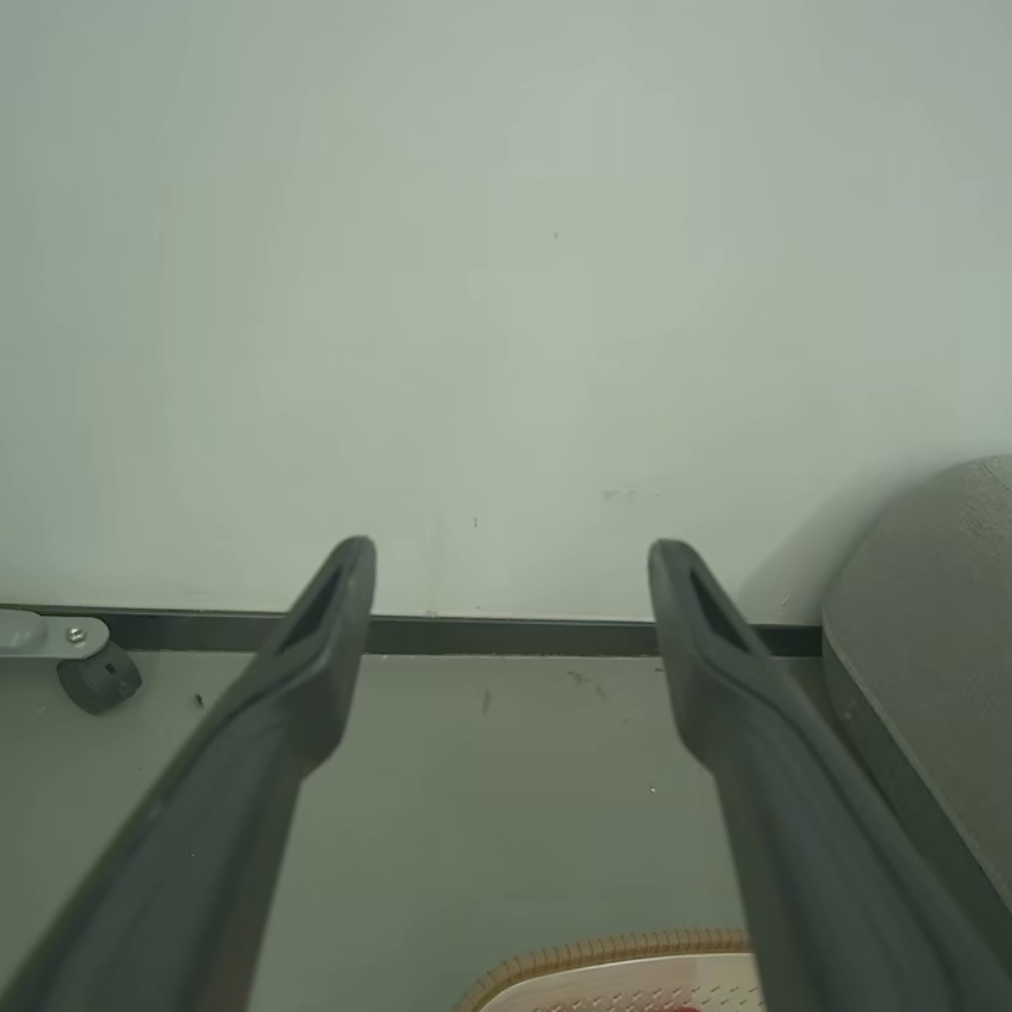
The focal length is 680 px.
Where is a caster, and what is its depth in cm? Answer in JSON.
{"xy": [99, 679], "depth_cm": 56.9}
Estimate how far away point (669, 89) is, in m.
0.431
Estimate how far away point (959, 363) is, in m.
0.594
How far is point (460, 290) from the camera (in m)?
0.491
